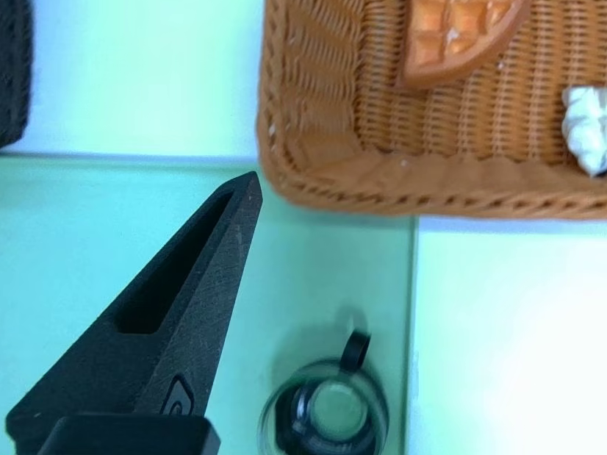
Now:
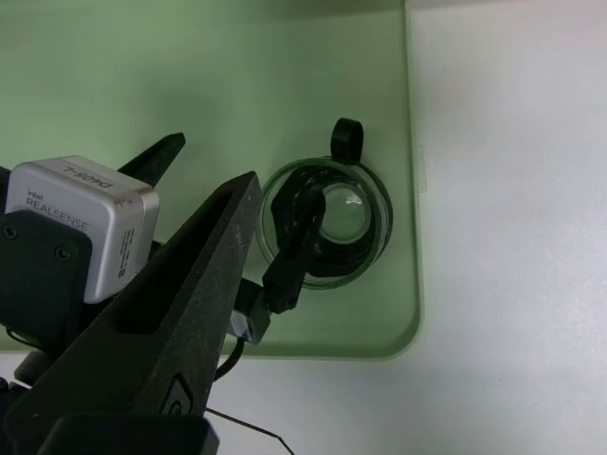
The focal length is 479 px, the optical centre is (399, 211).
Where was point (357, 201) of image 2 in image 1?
[353, 397]
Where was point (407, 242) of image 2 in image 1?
[395, 445]
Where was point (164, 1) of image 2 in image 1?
[191, 188]
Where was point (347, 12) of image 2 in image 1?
[360, 223]
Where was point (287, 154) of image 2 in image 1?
[289, 345]
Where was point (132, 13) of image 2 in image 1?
[160, 194]
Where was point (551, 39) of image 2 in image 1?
[541, 272]
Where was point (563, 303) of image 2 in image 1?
out of view
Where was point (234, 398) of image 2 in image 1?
out of view
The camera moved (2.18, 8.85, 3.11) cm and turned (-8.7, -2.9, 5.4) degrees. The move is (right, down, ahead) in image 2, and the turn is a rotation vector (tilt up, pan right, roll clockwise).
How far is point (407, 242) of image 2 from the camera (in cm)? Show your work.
Match in image 1: (395, 445)
Lens distortion: small
Without the rotation = (395, 445) rotated by (8.7, 2.9, -5.4) degrees = (436, 359)
Parallax in y = 359 - 242 = 117 px
Pixels from centre = 359 - 211 = 148 px
Depth = (focal length * move down - pixels from centre * move ahead) / parallax = (479 * 8.85 - 148 * 3.11) / 117 = (4239.15 - 460.28) / 117 = 3778.87 / 117 = 32.3 cm
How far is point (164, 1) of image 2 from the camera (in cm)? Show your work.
Match in image 1: (191, 188)
Lens distortion: small
Without the rotation = (191, 188) rotated by (8.7, 2.9, -5.4) degrees = (212, 134)
Parallax in y = 134 - 1 = 133 px
Pixels from centre = 134 - 211 = -77 px
Depth = (focal length * move down - pixels from centre * move ahead) / parallax = (479 * 8.85 - (-77) * 3.11) / 133 = (4239.15 - (-239.47)) / 133 = 4478.62 / 133 = 33.7 cm
